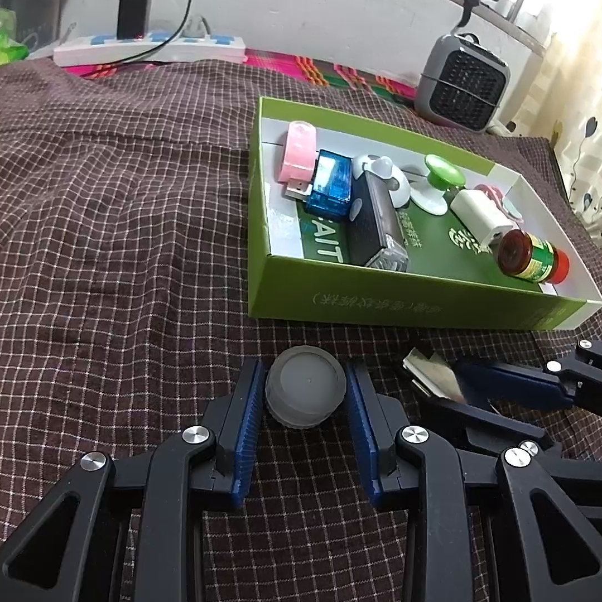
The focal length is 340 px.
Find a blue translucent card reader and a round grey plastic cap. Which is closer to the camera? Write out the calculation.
Blue translucent card reader: pixel (330, 183), depth ≈ 18.2 cm
Round grey plastic cap: pixel (305, 393), depth ≈ 11.1 cm
Comparison: 11.1 < 18.2
Answer: round grey plastic cap
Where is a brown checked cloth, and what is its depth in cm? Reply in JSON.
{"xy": [51, 264], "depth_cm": 12.5}
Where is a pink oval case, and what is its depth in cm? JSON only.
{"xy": [299, 150], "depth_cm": 18.4}
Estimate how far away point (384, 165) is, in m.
0.196
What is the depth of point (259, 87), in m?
0.276
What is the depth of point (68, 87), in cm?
20.7
